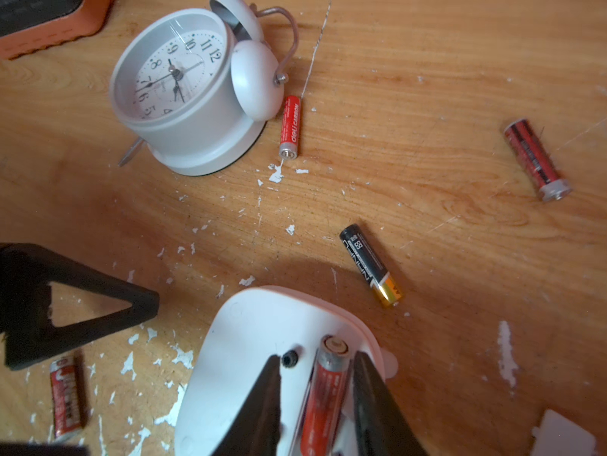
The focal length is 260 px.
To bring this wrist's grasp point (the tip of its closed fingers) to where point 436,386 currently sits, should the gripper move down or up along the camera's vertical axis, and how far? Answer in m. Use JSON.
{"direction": "down", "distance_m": 0.028}

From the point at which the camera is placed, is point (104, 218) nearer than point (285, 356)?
No

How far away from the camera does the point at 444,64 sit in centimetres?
18.3

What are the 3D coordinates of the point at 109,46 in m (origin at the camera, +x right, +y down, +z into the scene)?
(-0.238, -0.208, 0.325)

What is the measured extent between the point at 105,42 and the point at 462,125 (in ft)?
1.38

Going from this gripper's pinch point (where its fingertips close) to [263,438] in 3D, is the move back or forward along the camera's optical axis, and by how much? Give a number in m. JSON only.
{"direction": "back", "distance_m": 0.027}

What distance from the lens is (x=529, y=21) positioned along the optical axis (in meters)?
0.17

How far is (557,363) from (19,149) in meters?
0.51

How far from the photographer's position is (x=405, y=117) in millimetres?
180

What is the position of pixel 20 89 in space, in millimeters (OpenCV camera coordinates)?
(-369, -168, 353)

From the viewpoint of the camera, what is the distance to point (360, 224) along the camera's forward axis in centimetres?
16.7

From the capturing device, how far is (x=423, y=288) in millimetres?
146

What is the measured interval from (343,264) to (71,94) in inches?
14.79

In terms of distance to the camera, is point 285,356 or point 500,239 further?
point 500,239

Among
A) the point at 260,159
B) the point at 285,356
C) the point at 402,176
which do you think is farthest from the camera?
the point at 260,159

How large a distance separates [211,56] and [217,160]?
7.1 cm

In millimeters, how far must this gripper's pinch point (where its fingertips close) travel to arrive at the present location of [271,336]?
36

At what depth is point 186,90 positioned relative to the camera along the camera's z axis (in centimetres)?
19.0

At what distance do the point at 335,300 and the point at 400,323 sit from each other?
0.129 ft

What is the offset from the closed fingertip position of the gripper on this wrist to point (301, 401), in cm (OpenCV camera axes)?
(-0.7, 2.1, 1.5)

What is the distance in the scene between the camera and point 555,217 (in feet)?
0.44

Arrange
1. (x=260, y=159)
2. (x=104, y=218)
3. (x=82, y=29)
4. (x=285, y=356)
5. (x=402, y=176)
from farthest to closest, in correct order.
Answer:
(x=82, y=29)
(x=104, y=218)
(x=260, y=159)
(x=402, y=176)
(x=285, y=356)

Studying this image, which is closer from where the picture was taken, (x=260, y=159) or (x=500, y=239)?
(x=500, y=239)

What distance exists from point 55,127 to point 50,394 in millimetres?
260

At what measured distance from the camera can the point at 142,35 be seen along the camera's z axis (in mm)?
208

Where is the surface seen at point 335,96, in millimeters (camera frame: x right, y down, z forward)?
(26, -99, 204)

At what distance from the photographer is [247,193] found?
0.660 ft
